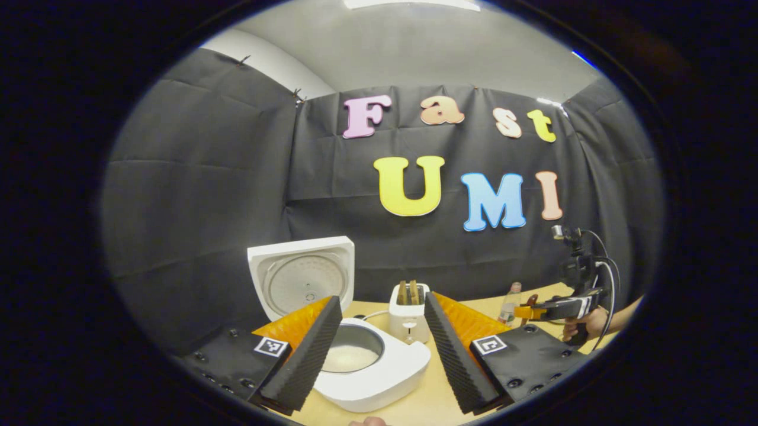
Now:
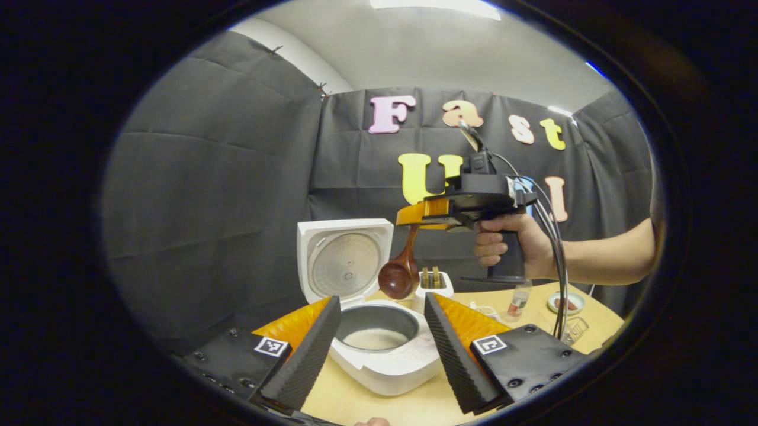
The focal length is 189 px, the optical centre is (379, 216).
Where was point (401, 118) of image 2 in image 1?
[376, 120]
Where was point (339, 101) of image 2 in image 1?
[313, 107]
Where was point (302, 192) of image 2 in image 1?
[277, 205]
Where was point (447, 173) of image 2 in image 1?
[427, 175]
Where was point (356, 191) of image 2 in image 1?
[332, 200]
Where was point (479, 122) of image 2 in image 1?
[460, 118]
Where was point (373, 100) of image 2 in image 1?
[347, 103]
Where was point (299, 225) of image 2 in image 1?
[249, 250]
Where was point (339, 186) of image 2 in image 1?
[314, 196]
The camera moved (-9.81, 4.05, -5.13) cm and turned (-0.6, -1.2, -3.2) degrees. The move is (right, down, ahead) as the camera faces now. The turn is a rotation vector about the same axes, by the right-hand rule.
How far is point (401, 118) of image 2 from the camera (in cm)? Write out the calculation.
Same point in image 1: (376, 120)
Lens distortion: too large to triangulate
Depth by eye ≈ 101.3 cm
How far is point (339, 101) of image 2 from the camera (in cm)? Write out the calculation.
Same point in image 1: (313, 107)
Lens distortion: too large to triangulate
Depth by eye ≈ 108.3 cm
